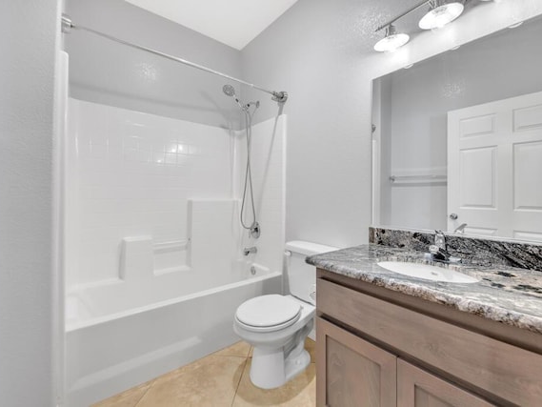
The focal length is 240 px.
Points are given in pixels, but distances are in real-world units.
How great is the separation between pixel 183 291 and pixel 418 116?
7.37ft

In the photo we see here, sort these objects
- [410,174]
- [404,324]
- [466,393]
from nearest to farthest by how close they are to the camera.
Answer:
[466,393] < [404,324] < [410,174]

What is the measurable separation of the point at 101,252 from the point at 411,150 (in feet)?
7.53

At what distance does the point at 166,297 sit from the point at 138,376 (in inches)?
29.8

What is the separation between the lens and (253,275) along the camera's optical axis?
235cm

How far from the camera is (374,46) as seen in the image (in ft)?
4.68

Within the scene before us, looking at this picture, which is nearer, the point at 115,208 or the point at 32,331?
the point at 32,331

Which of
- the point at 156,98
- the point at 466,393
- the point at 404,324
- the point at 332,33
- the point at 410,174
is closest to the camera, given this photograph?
the point at 466,393

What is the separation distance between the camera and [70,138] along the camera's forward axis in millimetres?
1820

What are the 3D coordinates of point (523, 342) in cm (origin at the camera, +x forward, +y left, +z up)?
(59, -61, -33)

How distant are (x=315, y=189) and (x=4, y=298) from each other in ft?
5.51

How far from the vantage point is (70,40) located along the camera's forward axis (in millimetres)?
1826

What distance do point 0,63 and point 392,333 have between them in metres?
1.63

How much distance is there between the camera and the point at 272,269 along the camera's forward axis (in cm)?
221

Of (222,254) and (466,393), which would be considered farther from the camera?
(222,254)

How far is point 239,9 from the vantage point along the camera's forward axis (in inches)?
81.5

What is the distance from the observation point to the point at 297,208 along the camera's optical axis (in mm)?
2011

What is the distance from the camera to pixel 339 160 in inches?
66.3

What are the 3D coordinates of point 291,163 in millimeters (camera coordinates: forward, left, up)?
(2062, -176, 336)

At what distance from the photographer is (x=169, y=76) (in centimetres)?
227

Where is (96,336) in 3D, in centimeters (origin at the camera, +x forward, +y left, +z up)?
(130, 93, -71)

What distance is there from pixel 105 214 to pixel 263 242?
1.34 meters

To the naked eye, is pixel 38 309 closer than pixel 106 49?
Yes
